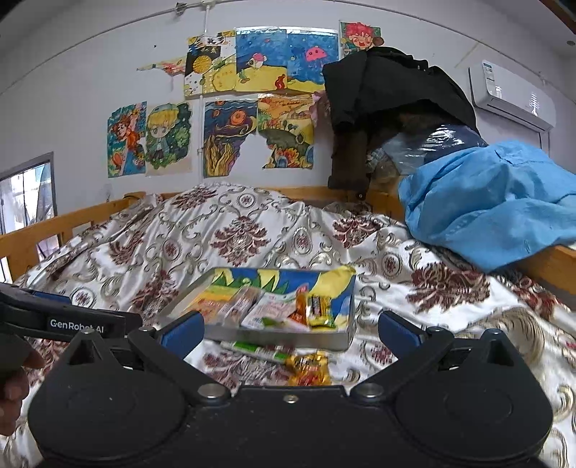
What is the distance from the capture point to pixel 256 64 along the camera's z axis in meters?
1.08

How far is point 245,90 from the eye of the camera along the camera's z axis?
112.0cm

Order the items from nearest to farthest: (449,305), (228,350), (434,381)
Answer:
(434,381)
(449,305)
(228,350)

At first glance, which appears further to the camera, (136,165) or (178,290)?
(136,165)

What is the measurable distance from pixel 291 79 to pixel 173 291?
1.09 metres

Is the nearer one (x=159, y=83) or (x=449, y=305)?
(x=449, y=305)

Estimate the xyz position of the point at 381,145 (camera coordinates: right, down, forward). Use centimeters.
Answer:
(30.8, -35.5, 84.5)

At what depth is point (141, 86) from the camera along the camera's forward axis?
1.06m

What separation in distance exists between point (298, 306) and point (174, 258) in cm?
40.1

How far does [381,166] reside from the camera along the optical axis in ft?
2.87

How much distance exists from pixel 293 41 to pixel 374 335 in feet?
4.44

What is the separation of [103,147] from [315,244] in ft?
4.18

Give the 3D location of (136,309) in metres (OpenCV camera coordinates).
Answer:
(-0.324, 0.127, 0.484)

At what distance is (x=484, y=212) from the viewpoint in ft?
1.29

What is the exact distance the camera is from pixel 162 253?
0.67 meters

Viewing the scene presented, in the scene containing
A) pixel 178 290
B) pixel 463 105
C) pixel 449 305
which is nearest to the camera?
pixel 449 305

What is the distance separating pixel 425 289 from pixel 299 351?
24.8cm

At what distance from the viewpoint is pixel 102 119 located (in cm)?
108.6

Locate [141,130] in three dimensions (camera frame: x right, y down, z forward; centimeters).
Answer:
(-77.1, -60.6, 113.2)

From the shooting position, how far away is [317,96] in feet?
3.37

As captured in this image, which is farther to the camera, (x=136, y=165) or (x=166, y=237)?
(x=136, y=165)

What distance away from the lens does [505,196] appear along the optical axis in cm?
35.6

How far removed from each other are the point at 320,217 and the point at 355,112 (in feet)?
1.18
